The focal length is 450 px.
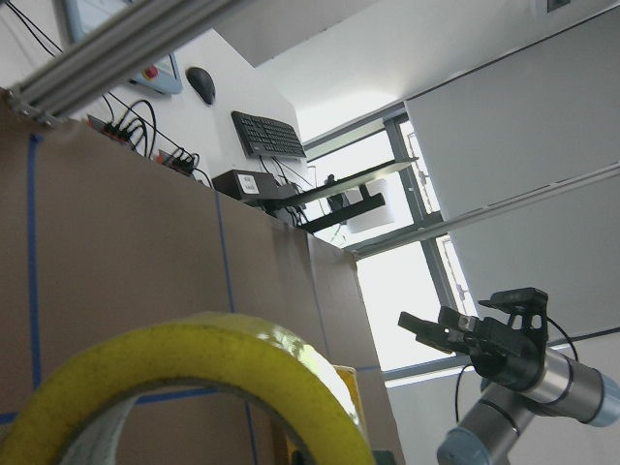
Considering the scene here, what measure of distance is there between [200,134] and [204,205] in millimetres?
326

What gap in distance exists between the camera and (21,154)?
57.2 cm

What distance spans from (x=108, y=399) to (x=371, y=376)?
4.504 ft

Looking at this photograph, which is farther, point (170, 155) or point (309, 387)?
point (170, 155)

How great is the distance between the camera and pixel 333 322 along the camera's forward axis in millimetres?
1281

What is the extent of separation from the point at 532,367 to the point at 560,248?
215.2 centimetres

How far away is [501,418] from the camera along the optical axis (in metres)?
0.757

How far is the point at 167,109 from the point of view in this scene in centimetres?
105.3

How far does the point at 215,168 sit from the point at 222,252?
1.121 ft

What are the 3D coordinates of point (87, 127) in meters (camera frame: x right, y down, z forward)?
(-0.339, -0.163, 0.685)

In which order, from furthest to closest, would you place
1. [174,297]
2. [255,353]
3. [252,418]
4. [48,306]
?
[252,418]
[174,297]
[48,306]
[255,353]

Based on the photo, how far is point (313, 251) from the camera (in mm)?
1312

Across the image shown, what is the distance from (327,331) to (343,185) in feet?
1.317

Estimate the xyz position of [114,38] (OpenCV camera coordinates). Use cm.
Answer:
(-22.1, -22.2, 50.8)

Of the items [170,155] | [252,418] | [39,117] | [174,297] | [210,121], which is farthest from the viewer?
[210,121]

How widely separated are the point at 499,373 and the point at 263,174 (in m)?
0.843

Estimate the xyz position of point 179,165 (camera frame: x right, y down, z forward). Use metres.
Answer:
(-0.279, -0.148, 0.963)

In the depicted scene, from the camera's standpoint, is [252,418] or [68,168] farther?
[252,418]

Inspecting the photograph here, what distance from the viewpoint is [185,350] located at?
0.110 meters

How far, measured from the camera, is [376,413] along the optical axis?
1.331 metres

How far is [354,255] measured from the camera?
1608 millimetres

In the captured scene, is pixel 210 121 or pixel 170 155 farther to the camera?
pixel 210 121

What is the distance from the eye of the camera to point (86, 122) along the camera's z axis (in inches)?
31.57
